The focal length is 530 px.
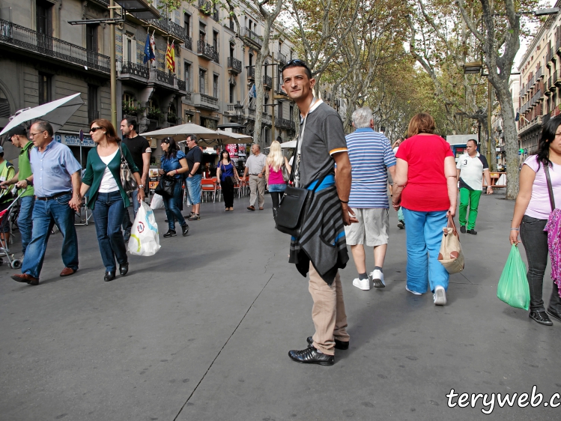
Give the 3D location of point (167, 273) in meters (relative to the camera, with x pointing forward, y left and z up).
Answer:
(6.23, 1.33, -0.74)

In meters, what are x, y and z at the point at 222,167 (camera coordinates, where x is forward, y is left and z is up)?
(13.87, 1.53, 1.13)

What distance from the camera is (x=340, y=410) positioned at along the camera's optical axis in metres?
2.76

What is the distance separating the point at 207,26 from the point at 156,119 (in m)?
10.8

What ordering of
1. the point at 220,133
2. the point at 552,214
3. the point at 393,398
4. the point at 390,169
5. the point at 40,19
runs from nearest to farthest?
the point at 393,398
the point at 552,214
the point at 390,169
the point at 220,133
the point at 40,19

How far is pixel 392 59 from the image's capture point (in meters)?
35.8

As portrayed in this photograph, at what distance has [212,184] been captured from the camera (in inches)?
693

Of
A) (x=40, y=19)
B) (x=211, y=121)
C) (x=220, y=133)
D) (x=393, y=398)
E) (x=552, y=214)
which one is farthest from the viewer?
(x=211, y=121)

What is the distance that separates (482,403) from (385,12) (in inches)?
1078

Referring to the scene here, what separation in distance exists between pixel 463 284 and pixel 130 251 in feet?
12.2

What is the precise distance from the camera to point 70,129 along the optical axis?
2587cm

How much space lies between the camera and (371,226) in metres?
5.50

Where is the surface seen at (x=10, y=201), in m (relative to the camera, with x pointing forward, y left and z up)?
(8.25, 4.16, 0.13)

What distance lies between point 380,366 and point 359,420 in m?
0.72

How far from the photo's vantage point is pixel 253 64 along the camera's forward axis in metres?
49.3

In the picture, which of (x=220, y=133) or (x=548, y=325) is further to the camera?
(x=220, y=133)

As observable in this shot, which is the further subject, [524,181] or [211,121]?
[211,121]

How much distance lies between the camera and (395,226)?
10.4 metres

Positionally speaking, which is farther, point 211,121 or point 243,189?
point 211,121

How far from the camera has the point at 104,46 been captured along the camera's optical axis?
28530 millimetres

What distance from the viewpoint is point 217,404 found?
2853 mm

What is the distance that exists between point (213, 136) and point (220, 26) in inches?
999

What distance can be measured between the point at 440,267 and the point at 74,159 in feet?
13.6
